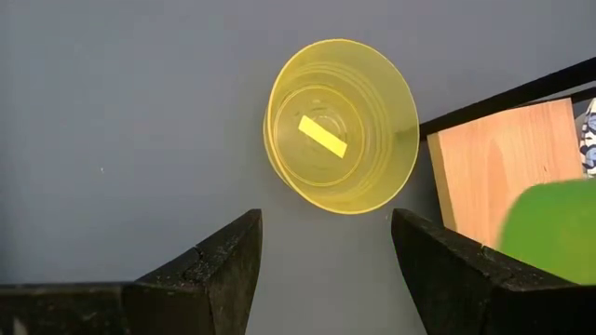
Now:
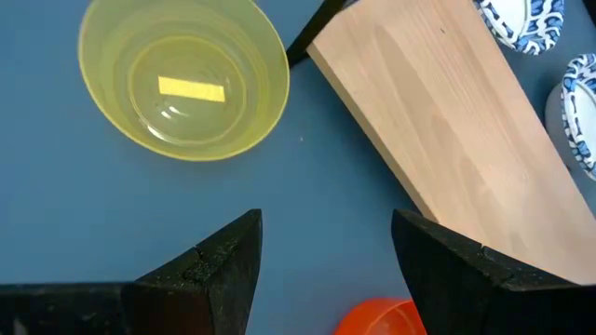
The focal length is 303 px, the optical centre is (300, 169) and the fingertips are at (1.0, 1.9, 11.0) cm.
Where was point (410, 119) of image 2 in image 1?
[489, 233]
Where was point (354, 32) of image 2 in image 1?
[473, 139]
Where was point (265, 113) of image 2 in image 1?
[365, 193]
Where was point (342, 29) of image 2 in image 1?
[465, 134]
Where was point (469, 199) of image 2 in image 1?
out of view
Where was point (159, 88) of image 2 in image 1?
[299, 124]
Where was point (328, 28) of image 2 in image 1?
[454, 129]
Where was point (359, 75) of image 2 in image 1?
[463, 177]
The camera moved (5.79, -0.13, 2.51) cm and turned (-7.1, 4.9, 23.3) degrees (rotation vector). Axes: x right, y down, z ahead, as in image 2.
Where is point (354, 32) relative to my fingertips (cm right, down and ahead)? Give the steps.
In image 1: (473, 139)
Lens distortion: small
Corrected for the turn = (473, 139) rotated by (7.1, -4.9, -23.3) degrees = (413, 42)
Parallax in x = 413 − 354 = 59 px
Pixels from centre = 413 − 300 = 113 px
Depth = (focal length × move right − pixels from centre × move ahead) / parallax = (303 × 5.79 − 113 × 2.51) / 59 = (1754.37 − 283.63) / 59 = 1470.74 / 59 = 24.9 cm
Right of the camera ≈ 4.5 cm
Down from the camera ≈ -11.4 cm
From the fingertips = (right, down, depth) − fingertips = (4.5, -11.4, 24.9) − (1.0, 1.9, 11.0) = (3.5, -13.3, 13.9) cm
Between the fingers? no
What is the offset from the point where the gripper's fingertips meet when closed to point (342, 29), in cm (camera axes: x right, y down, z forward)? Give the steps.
In image 1: (465, 134)
Lens distortion: small
Corrected for the turn = (465, 134) rotated by (7.1, -4.9, -23.3) degrees = (404, 41)
Parallax in x = 404 − 342 = 62 px
Pixels from centre = 404 − 300 = 104 px
Depth = (focal length × move right − pixels from centre × move ahead) / parallax = (303 × 5.79 − 104 × 2.51) / 62 = (1754.37 − 261.04) / 62 = 1493.33 / 62 = 24.1 cm
Right of the camera = (x − centre x) × depth / focal length = (342 − 300) × 24.1 / 303 = 3.3 cm
Down from the camera = (y − centre y) × depth / focal length = (29 − 169) × 24.1 / 303 = -11.1 cm
From the fingertips = (right, down, depth) − fingertips = (3.3, -11.1, 24.1) − (1.0, 1.9, 11.0) = (2.3, -13.0, 13.1) cm
Between the fingers? no
